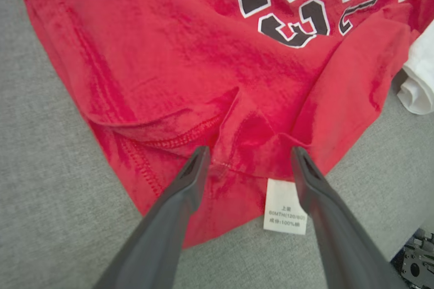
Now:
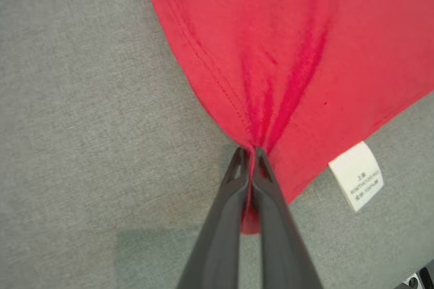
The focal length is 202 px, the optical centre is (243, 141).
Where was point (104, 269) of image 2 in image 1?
out of view
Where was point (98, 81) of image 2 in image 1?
out of view
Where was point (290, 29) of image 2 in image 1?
[122, 14]
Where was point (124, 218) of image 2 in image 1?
out of view
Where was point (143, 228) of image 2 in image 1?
out of view
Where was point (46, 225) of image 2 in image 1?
out of view
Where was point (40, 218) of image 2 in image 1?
out of view
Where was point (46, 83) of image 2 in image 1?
out of view
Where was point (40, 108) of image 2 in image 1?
out of view
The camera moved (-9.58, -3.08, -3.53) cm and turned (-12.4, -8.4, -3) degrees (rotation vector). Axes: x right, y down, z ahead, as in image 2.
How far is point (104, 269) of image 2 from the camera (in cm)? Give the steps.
Match in image 1: out of view, so can't triangulate
Depth ≈ 13.5 cm
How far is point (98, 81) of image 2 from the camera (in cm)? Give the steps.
Match in image 1: out of view, so can't triangulate
Depth ≈ 14.3 cm
